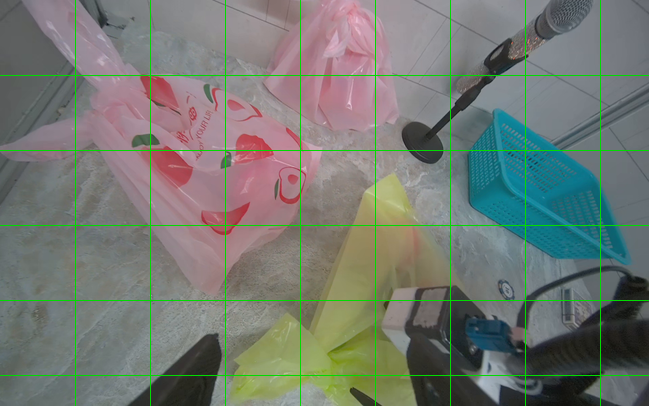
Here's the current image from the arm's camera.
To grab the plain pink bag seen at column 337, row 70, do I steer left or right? right
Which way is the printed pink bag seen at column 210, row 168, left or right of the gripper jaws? left
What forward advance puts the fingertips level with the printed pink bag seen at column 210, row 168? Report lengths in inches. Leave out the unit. 7.2
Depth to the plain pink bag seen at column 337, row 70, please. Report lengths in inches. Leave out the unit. 14.5
